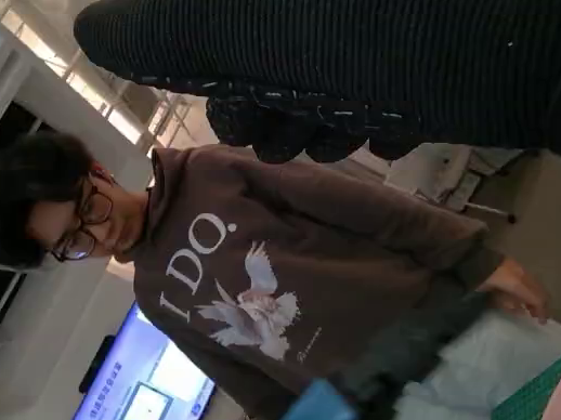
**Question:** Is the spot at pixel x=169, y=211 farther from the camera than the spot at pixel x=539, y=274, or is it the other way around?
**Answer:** the spot at pixel x=539, y=274

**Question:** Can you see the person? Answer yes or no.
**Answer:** yes

